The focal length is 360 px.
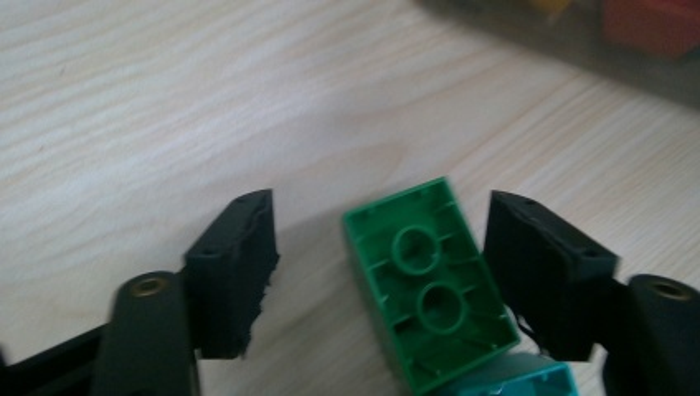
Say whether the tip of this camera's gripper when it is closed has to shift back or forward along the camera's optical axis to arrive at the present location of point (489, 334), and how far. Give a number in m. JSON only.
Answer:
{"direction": "back", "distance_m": 0.019}

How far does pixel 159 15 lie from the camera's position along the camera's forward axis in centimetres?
12.8

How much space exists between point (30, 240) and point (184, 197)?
4.4 cm

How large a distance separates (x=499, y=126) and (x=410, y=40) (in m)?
0.05

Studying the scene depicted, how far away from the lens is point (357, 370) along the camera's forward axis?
10.8cm

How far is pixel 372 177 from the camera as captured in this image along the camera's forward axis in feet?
0.41

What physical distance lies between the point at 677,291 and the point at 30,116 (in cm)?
17.2

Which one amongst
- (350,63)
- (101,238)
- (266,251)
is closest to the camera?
(266,251)

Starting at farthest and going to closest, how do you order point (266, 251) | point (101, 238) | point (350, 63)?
point (350, 63) > point (101, 238) > point (266, 251)

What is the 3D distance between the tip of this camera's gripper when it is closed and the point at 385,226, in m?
0.01

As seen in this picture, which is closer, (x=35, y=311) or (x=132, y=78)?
(x=35, y=311)

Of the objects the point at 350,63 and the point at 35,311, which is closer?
the point at 35,311

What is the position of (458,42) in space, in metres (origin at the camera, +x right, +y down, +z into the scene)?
(0.043, -0.063, 0.143)

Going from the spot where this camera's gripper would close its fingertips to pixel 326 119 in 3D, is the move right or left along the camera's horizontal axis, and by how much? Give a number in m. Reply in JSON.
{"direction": "left", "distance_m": 0.018}

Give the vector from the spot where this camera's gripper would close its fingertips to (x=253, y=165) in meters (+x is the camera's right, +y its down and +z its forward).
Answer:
(-0.042, -0.018, 0.006)

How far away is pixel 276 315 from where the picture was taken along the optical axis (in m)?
0.11

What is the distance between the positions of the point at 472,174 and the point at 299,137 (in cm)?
6.3

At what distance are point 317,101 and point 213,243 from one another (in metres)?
0.07

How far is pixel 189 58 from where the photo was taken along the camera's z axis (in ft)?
0.41

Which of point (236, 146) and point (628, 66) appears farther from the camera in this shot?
point (628, 66)

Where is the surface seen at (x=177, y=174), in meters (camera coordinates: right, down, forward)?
(-0.056, -0.008, 0.115)

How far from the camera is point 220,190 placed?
0.12m

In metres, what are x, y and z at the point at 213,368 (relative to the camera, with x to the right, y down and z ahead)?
(-0.039, 0.049, 0.103)

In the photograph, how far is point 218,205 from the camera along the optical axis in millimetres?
115

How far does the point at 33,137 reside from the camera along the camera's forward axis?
11.2 cm

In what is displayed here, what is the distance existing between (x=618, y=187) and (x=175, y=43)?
0.17 metres

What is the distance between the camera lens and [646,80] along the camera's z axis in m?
0.15
